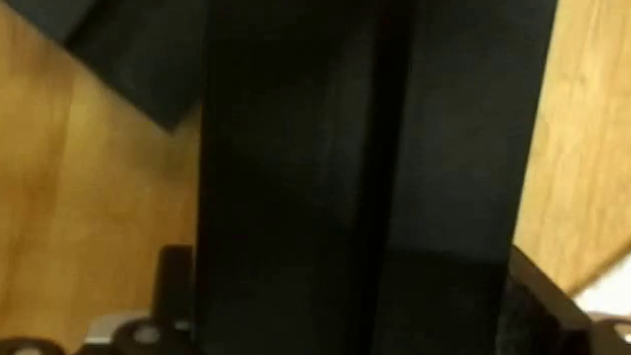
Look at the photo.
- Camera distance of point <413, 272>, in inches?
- Looks like 5.7 inches.
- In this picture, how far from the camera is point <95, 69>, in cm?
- Around 20.0 centimeters.
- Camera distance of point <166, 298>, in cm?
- About 13.3 centimeters from the camera.
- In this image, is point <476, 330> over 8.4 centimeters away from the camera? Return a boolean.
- True
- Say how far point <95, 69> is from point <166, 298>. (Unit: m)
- It comes to 0.091 meters.
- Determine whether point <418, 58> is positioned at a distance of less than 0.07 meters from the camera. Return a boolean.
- False
